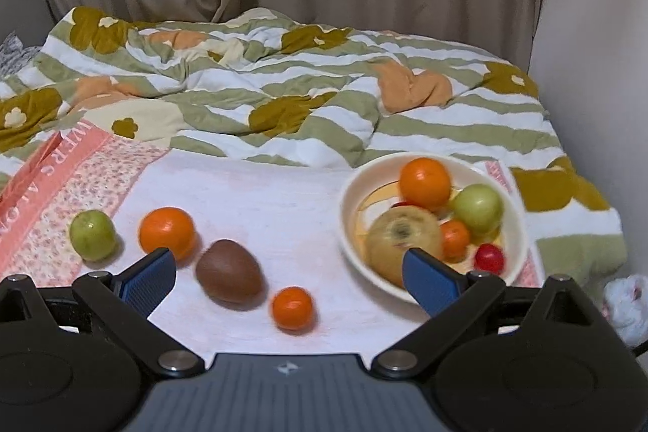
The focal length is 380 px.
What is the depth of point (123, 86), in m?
0.97
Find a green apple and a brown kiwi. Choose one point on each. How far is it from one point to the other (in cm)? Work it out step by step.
Green apple: at (92, 234), depth ≈ 33.2 cm
Brown kiwi: at (230, 270), depth ≈ 30.5 cm
Offset in the image plane ≈ 14.6 cm
Depth offset = 33.2 - 30.5 = 2.7 cm
Straight-line distance = √(offset in the image plane² + depth offset²) = √(14.6² + 2.7²) = 14.8 cm
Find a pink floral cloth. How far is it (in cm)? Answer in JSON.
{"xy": [46, 216], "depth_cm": 40.1}
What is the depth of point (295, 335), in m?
0.29
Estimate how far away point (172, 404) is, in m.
0.04
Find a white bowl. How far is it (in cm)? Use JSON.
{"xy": [349, 226], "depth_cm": 36.1}
